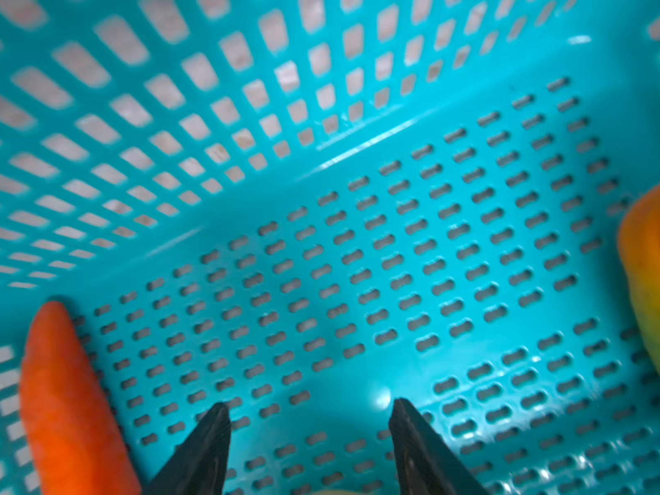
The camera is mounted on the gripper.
Prompt: Estimate how far the point at x=421, y=295 lies from the carrot at pixel x=64, y=394 in the physical scene. Answer in a sentence.
Response: I get 15.7 centimetres.

Prompt: What's the distance from my viewpoint to the point at x=39, y=436? Answer in a sentence.
Response: I'd estimate 9.8 centimetres.

Prompt: Is it more than 8 centimetres from the camera to the basket at pixel x=305, y=215? (Y/N)
Response: Y.

Prompt: When you look at this picture and think about how far things are from the camera, which would you say is nearer, the point at x=207, y=94 or the point at x=156, y=363? Answer in a sentence.
Response: It's the point at x=207, y=94.

